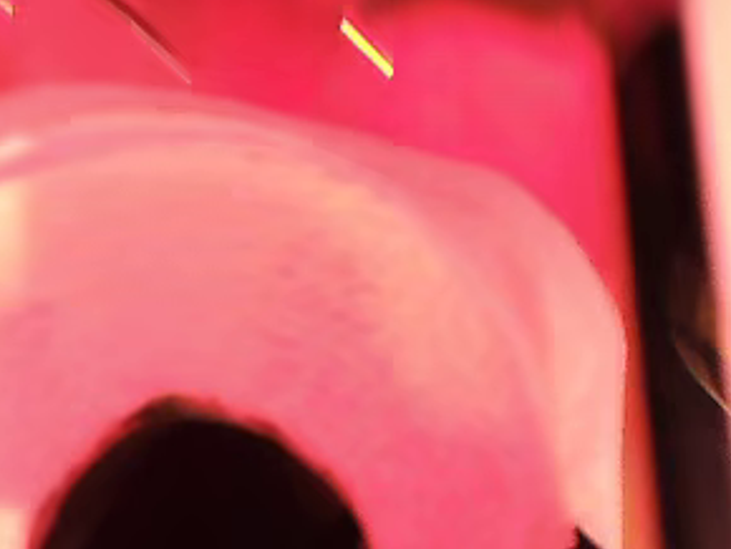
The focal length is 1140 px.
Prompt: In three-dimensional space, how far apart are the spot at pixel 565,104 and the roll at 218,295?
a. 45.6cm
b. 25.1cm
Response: b.

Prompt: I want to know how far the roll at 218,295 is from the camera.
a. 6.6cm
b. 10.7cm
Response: b.

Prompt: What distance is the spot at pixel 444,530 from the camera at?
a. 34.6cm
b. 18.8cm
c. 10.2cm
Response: c.

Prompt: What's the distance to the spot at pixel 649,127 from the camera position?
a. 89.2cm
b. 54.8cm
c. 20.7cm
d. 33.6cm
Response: d.

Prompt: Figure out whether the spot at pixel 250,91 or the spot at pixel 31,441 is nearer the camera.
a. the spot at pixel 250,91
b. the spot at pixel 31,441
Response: b.

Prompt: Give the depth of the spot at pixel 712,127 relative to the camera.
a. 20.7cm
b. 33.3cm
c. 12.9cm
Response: b.

